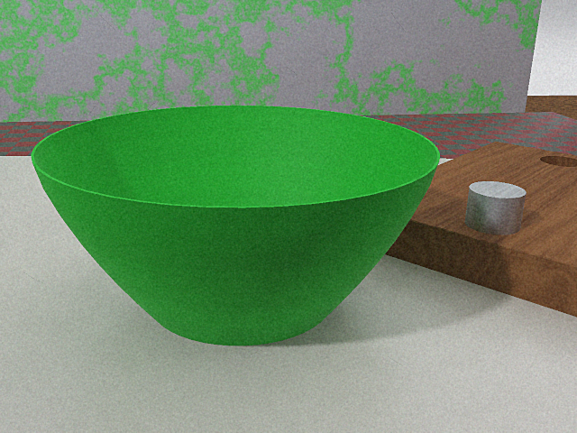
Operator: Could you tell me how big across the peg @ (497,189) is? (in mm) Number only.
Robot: 29
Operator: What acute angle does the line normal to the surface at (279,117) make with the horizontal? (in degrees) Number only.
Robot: 14
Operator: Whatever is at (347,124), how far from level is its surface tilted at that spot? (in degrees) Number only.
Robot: 76
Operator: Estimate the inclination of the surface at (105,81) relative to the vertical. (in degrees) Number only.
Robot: 0
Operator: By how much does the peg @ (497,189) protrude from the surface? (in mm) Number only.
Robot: 20
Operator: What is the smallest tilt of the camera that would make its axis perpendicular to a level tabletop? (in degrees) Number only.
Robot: 69
